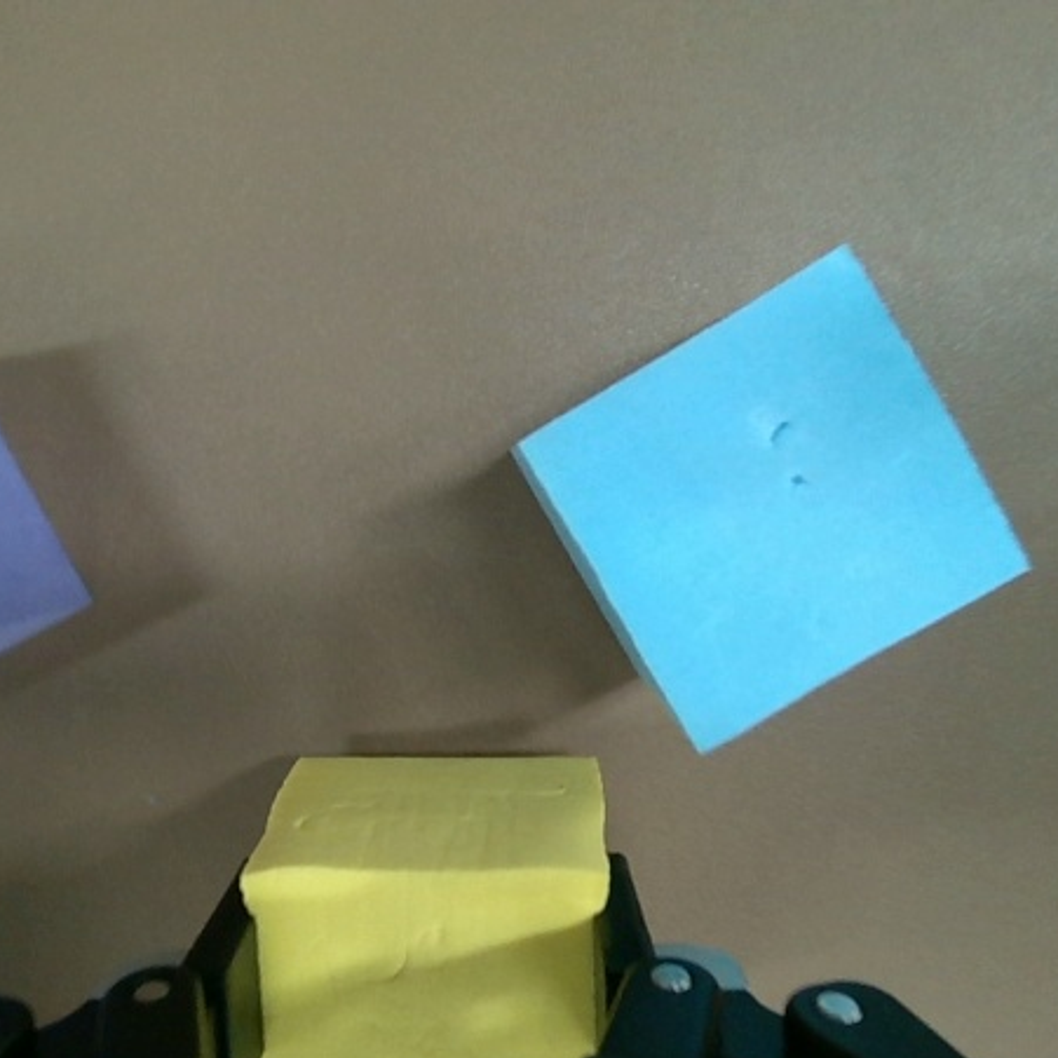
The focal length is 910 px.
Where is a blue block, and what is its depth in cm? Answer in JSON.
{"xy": [772, 505], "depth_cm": 14.2}
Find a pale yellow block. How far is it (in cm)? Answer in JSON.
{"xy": [423, 892], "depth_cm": 13.3}
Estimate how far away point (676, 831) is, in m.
0.21
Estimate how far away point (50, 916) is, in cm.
20.9
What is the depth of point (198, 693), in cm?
20.4
